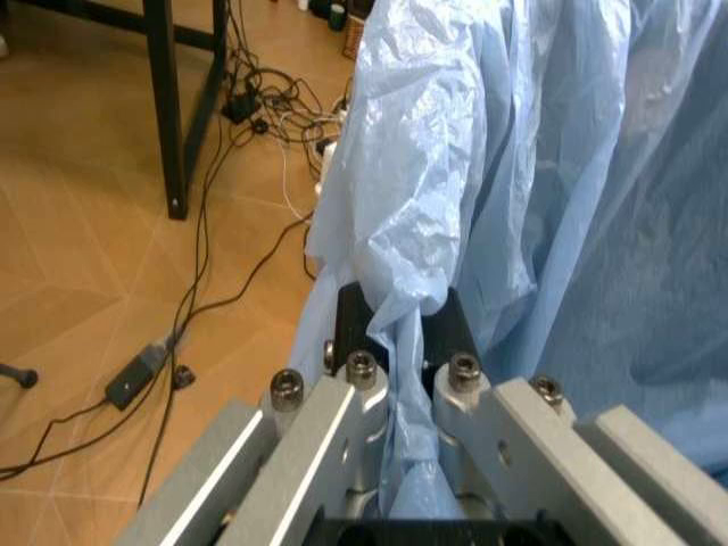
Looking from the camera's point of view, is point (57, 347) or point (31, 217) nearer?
point (57, 347)

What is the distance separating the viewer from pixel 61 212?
112.1cm

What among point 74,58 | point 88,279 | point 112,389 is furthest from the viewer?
point 74,58

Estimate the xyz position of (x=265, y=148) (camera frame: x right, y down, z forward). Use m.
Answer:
(-0.400, -0.396, 1.519)

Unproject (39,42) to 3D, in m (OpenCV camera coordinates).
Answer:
(-1.334, -0.723, 1.511)

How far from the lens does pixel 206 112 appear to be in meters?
1.447

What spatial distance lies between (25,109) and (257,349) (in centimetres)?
111.5

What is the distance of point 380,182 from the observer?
110 mm

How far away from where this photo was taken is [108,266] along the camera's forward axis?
1.065 meters

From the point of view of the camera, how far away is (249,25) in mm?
2046

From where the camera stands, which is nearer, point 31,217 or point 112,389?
point 112,389

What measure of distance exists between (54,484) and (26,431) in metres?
0.121

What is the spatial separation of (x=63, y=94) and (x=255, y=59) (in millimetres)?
823

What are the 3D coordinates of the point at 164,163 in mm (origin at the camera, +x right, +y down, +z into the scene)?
(-586, -251, 1084)

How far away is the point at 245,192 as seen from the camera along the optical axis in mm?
1358

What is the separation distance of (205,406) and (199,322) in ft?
0.654

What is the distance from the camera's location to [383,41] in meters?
0.123

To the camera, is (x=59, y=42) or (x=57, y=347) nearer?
(x=57, y=347)

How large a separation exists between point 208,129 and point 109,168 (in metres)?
0.381

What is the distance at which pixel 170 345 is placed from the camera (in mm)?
977

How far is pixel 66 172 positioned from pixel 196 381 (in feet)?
2.480

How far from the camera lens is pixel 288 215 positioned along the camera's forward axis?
135.3 centimetres

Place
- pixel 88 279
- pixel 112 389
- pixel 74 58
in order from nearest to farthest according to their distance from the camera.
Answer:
pixel 112 389
pixel 88 279
pixel 74 58
